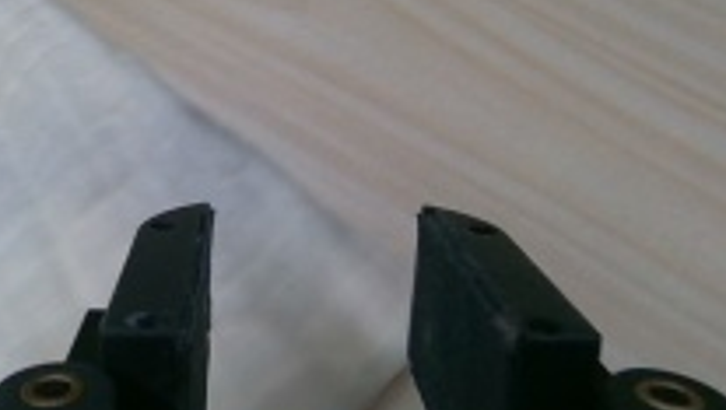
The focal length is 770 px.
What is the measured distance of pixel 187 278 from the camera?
0.258 feet

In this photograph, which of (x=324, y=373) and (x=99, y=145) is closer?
(x=324, y=373)

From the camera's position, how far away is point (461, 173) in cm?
16.0

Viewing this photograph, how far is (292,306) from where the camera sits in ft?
0.464

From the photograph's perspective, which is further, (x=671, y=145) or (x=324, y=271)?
(x=671, y=145)

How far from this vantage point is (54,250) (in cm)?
14.4

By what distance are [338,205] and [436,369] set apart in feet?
0.218

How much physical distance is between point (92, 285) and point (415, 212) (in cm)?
6.5

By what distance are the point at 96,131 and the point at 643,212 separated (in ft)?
0.370

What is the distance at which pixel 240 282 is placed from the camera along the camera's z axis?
0.143m

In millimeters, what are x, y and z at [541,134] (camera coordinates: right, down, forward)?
(36, -15, 167)

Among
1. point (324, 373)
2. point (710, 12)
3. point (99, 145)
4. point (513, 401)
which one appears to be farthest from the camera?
point (710, 12)

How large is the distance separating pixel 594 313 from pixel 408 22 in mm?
78

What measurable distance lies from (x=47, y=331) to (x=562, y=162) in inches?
4.21

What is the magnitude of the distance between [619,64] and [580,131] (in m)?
0.021

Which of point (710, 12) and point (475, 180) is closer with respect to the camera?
point (475, 180)

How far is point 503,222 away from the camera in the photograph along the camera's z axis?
0.155 meters

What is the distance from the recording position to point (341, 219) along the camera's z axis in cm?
15.2

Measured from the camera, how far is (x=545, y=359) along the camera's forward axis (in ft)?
0.238

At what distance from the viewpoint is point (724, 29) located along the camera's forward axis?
7.30 inches

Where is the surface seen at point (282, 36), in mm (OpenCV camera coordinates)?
(-19, -39, 177)

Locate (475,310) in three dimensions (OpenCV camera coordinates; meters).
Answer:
(0.011, 0.011, 0.080)

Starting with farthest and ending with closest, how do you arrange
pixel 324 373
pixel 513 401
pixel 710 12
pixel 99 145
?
pixel 710 12
pixel 99 145
pixel 324 373
pixel 513 401
